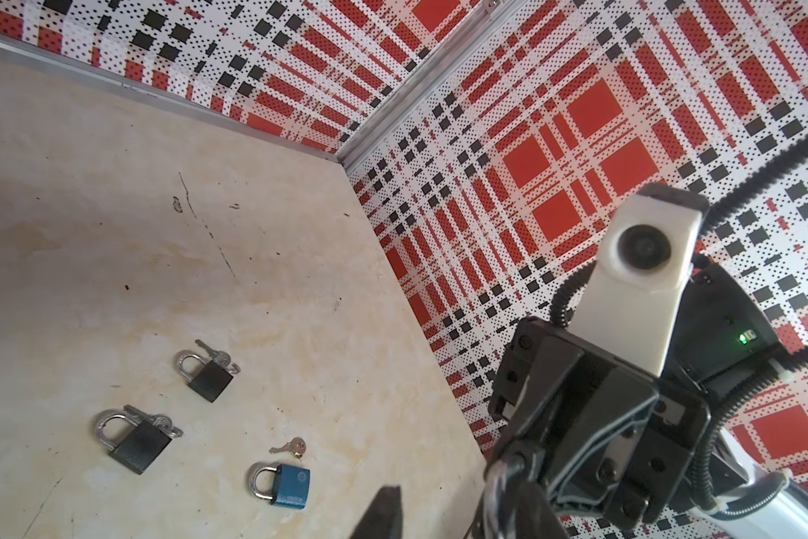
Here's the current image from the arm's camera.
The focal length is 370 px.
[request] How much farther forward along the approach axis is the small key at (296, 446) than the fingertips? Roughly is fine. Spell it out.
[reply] twenty-five centimetres
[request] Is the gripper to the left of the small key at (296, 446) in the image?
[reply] nope
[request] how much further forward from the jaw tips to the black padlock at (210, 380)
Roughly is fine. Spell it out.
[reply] twenty-four centimetres
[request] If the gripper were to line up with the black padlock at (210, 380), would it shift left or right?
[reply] left
